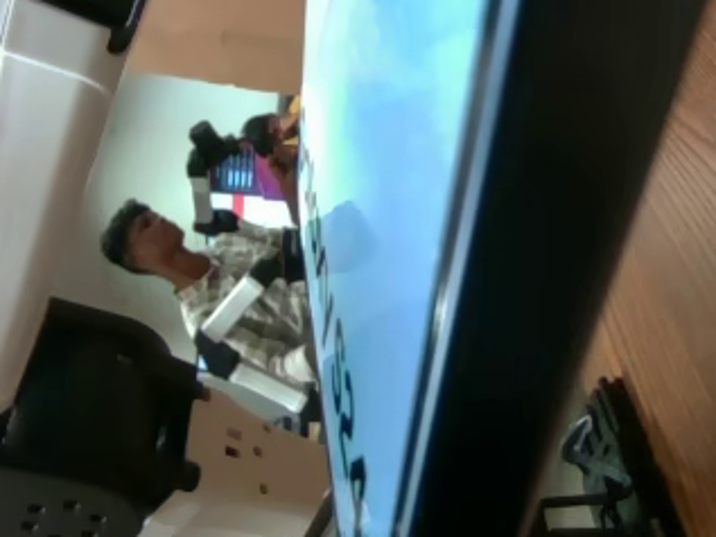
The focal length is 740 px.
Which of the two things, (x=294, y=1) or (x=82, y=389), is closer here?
(x=82, y=389)

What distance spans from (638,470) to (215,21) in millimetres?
606

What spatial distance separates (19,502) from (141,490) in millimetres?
45

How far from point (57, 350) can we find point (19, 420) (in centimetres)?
3.0

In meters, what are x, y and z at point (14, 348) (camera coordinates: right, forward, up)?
(-0.122, 0.272, -0.029)

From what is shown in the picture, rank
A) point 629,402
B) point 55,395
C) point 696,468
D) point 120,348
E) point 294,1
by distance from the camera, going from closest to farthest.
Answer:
1. point 55,395
2. point 120,348
3. point 696,468
4. point 629,402
5. point 294,1

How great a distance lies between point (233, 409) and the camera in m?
0.362

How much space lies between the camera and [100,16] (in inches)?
7.66

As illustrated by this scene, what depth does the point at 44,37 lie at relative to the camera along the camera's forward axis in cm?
19.9

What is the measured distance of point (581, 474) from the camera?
589 mm

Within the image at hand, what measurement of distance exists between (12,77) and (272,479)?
21.6 centimetres

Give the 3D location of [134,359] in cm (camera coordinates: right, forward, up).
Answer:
(-9.7, 33.0, -4.0)

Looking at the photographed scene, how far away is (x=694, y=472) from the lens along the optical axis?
1.582ft

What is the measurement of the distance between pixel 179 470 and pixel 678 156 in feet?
1.360

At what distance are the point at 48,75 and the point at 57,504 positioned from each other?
0.176 meters

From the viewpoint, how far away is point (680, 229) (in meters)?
0.518

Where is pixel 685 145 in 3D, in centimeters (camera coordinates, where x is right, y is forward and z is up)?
(24.1, 51.9, 9.0)

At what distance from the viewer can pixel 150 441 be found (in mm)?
314

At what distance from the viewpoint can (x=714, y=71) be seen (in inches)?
19.23

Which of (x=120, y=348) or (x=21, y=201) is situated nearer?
(x=21, y=201)

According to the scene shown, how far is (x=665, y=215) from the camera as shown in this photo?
21.29 inches

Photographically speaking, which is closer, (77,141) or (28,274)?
(77,141)

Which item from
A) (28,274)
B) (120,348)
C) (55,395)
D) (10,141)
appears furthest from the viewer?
(120,348)
